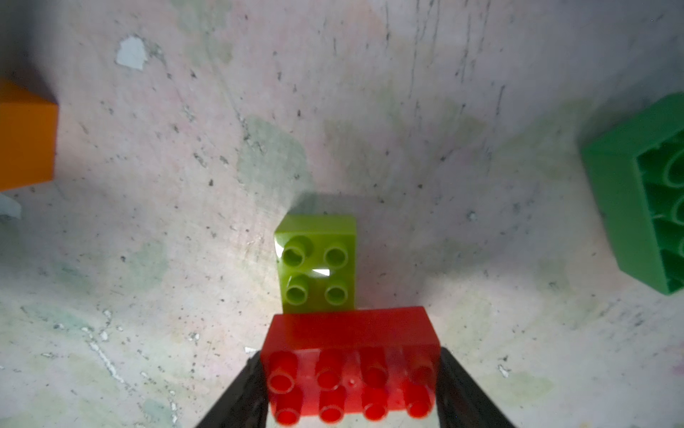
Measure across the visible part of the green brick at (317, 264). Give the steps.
Physical span ≈ 2.8 cm
Opposite edges: (277, 264), (355, 264)
Apparent span = 355 - 277 = 78 px
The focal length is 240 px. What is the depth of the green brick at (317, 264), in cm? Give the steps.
Depth = focal length · physical span / apparent span = 240 · 2.8 / 78 = 8.6 cm
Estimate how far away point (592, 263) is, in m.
0.116
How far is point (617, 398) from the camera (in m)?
0.149
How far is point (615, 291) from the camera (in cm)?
12.1
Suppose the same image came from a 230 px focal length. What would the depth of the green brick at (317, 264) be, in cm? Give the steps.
Depth = focal length · physical span / apparent span = 230 · 2.8 / 78 = 8.3 cm
